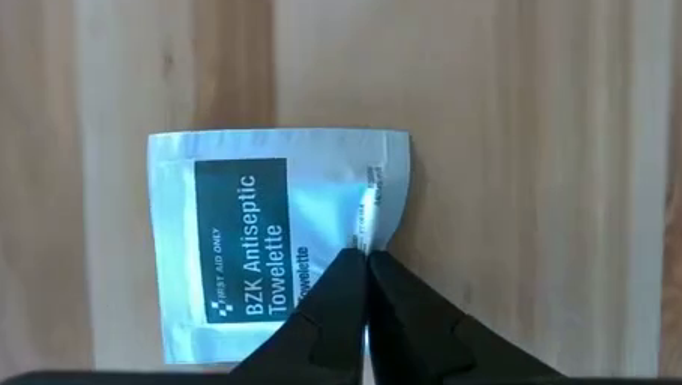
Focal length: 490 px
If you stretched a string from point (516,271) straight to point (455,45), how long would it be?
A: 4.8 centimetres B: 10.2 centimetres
A
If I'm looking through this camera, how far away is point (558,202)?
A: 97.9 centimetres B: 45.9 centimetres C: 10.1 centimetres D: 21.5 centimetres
C
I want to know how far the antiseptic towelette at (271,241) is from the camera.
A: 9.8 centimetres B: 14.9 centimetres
A
